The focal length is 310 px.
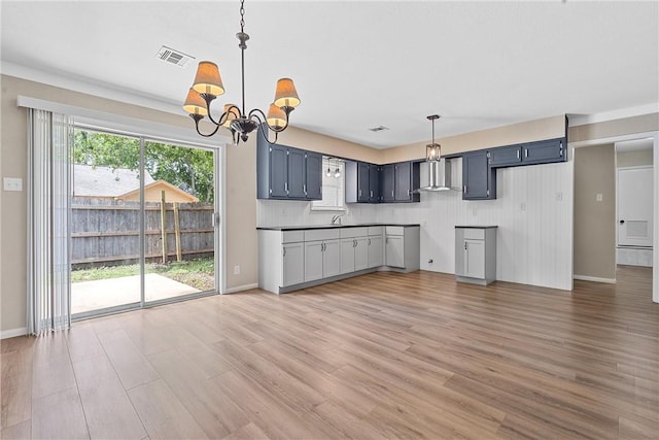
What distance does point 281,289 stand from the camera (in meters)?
4.54

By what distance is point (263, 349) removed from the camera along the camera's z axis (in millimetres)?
2643

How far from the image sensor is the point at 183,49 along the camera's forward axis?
270 centimetres

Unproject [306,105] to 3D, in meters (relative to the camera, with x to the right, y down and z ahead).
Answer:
(-0.32, -1.55, 4.15)

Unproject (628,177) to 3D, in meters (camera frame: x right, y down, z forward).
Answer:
(6.83, -0.96, 6.97)

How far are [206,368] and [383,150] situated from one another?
581cm

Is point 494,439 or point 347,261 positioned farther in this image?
point 347,261

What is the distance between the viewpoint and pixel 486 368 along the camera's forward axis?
229 centimetres

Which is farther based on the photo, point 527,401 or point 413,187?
point 413,187

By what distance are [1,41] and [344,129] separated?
4.11 m

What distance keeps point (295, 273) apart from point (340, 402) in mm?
2830

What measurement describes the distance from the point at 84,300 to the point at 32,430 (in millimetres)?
2264

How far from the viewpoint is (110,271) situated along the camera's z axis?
3666 millimetres

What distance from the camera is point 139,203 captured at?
151 inches

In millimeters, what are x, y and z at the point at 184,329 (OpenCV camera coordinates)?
(-1479, 1116, 3121)

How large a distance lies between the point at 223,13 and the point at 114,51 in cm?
126

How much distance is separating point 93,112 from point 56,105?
1.00 feet

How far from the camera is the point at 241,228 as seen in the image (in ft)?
15.4

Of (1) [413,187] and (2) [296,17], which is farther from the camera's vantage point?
(1) [413,187]

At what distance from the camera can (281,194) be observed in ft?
16.2

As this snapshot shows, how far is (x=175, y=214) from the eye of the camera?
4.14 m

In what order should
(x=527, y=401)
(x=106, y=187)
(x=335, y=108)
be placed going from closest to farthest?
(x=527, y=401) < (x=106, y=187) < (x=335, y=108)

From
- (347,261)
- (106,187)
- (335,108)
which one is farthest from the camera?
(347,261)
